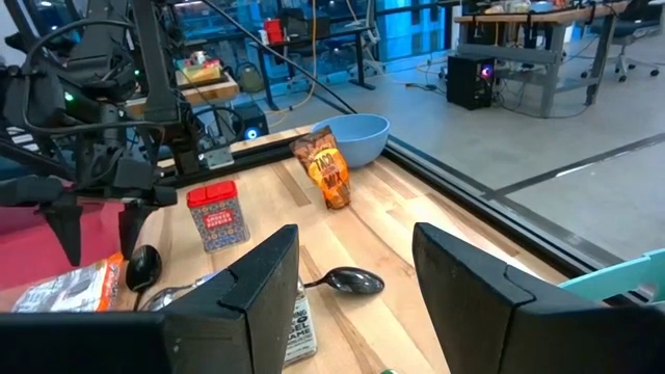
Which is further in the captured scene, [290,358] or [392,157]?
[392,157]

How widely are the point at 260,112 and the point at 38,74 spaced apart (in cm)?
226.6

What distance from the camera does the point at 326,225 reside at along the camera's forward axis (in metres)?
0.496

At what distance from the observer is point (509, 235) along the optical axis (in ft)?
1.375

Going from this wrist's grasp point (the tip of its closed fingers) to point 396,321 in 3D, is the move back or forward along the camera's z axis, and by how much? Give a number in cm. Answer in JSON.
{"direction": "forward", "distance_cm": 22.7}

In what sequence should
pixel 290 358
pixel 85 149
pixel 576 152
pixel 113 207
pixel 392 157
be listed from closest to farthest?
1. pixel 290 358
2. pixel 85 149
3. pixel 113 207
4. pixel 392 157
5. pixel 576 152

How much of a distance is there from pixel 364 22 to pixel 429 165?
4.579 meters

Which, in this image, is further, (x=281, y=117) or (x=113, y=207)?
(x=281, y=117)

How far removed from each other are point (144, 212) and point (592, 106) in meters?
3.872

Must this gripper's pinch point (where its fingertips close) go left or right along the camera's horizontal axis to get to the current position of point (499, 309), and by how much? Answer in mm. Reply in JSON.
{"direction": "right", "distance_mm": 23}

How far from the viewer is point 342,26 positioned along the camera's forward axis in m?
4.587

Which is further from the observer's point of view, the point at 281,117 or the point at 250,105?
the point at 281,117

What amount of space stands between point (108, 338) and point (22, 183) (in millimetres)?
435

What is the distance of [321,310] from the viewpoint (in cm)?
36.1

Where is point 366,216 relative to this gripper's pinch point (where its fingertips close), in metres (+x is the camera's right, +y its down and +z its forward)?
(0.042, 0.030, 0.393)

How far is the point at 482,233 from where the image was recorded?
43.5 cm

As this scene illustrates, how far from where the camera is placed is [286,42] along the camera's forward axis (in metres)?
4.175

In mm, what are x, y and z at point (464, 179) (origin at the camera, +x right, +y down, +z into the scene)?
(902, -32, 2271)

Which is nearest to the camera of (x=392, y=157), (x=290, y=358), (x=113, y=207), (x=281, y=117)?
(x=290, y=358)

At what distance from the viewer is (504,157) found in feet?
8.149

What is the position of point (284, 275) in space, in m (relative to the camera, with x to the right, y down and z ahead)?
(-0.011, 0.022, 0.083)

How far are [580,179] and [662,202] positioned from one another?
0.389 metres

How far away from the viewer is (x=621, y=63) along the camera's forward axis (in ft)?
11.456

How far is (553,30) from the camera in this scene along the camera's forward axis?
101.56 inches

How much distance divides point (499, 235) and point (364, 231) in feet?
0.570

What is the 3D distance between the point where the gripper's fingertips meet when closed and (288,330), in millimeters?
36

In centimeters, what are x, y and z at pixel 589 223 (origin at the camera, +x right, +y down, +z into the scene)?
(133.8, 20.7, 172.9)
